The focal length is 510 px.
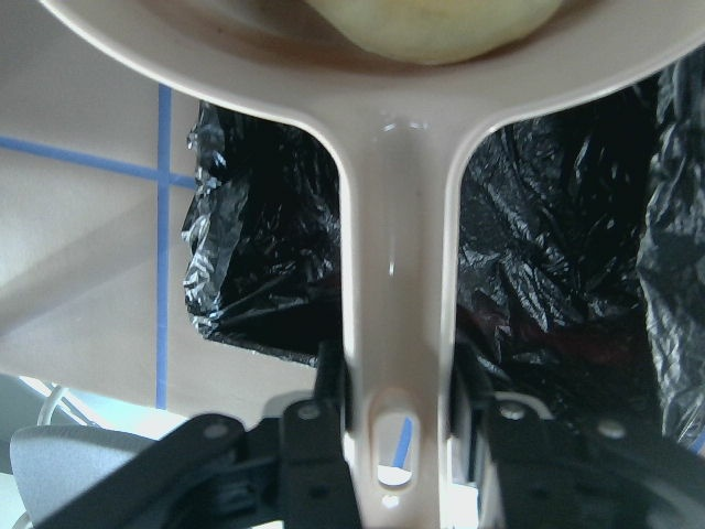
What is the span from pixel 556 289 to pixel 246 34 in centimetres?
27.5

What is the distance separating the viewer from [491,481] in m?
0.09

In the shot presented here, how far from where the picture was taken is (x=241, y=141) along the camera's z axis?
0.33 meters

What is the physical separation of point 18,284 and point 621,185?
53.2cm

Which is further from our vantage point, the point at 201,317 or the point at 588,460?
the point at 201,317

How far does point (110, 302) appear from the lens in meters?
0.49

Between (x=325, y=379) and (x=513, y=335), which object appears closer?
(x=325, y=379)

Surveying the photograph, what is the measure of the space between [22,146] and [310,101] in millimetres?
415

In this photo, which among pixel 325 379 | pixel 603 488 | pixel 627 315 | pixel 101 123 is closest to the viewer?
pixel 603 488

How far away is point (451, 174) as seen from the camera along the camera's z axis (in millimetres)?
129

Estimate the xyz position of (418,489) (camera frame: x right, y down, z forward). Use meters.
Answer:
(0.018, 0.066, 0.148)

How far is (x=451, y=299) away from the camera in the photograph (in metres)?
0.14

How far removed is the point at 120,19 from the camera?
0.13m

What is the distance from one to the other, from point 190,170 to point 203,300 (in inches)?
4.83

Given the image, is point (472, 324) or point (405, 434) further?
point (472, 324)

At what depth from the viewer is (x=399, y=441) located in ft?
0.47

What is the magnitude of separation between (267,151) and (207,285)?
0.342 ft

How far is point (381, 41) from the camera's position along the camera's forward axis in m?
0.14

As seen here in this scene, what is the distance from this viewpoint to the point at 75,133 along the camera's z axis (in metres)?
0.42

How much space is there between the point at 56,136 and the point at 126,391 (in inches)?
10.57

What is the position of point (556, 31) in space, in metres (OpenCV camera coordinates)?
(0.055, -0.064, 0.141)

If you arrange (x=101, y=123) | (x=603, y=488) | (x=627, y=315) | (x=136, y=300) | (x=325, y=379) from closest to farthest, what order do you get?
1. (x=603, y=488)
2. (x=325, y=379)
3. (x=627, y=315)
4. (x=101, y=123)
5. (x=136, y=300)

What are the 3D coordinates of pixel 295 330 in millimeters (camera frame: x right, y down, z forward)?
(-44, 48, 364)
